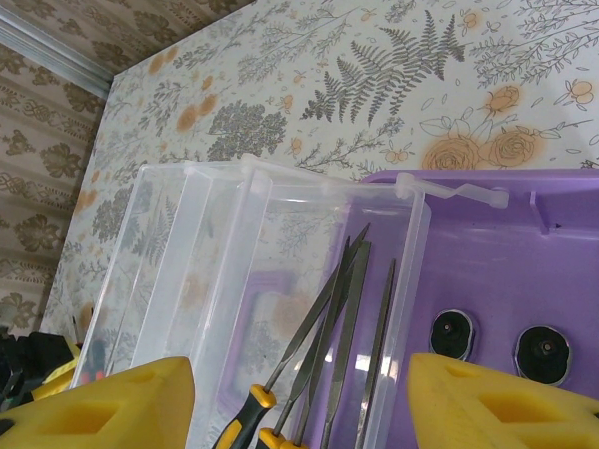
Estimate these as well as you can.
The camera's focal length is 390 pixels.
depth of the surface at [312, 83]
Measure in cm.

39.7 cm.

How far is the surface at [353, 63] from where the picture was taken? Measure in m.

0.371 m.

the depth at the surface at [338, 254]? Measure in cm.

22.9 cm.

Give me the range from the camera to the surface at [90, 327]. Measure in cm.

27.1 cm.

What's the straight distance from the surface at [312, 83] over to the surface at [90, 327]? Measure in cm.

29.7 cm.

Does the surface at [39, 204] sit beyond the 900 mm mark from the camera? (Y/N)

N.

